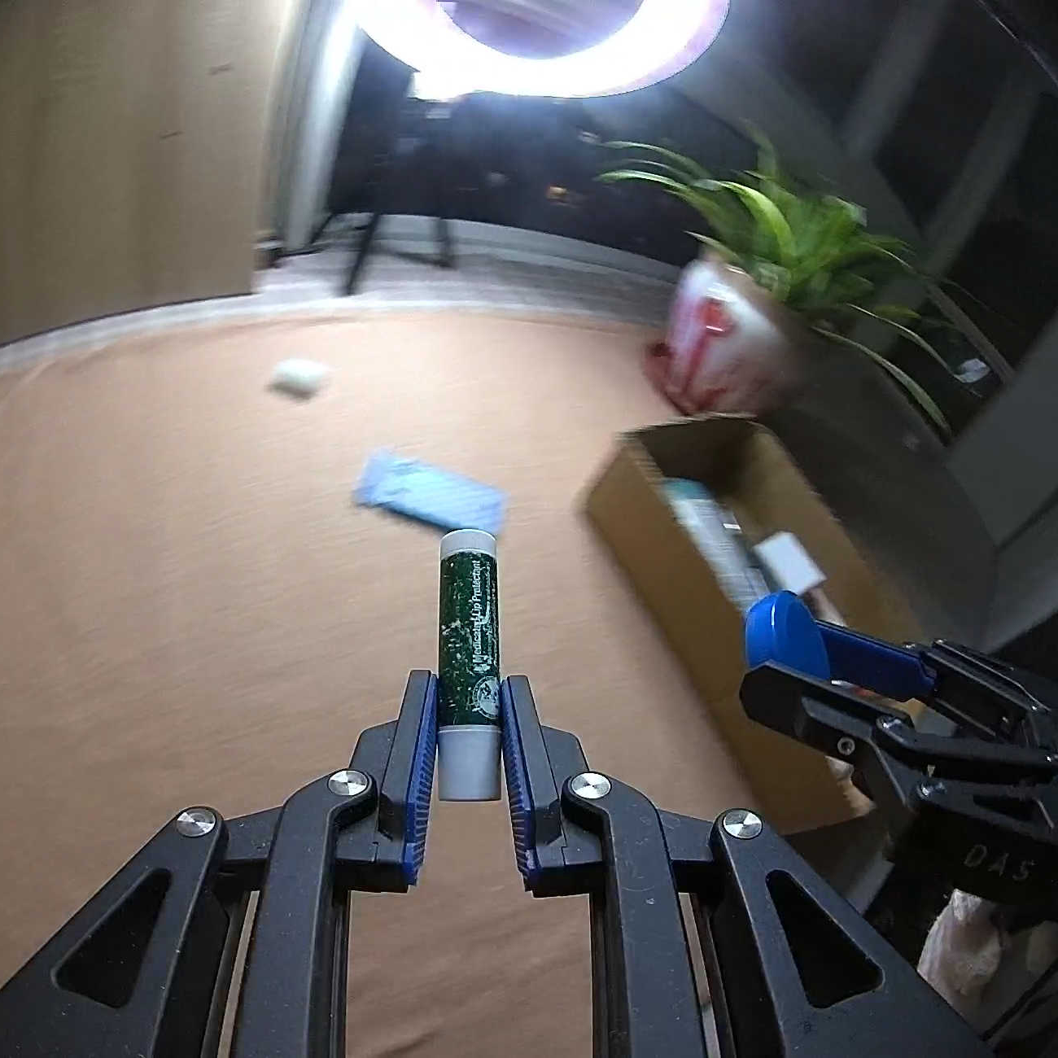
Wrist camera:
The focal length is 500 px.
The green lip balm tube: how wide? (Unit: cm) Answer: 1.5 cm
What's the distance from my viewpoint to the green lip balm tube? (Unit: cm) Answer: 12.0 cm
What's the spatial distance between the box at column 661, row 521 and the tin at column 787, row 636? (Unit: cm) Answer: 12.8 cm
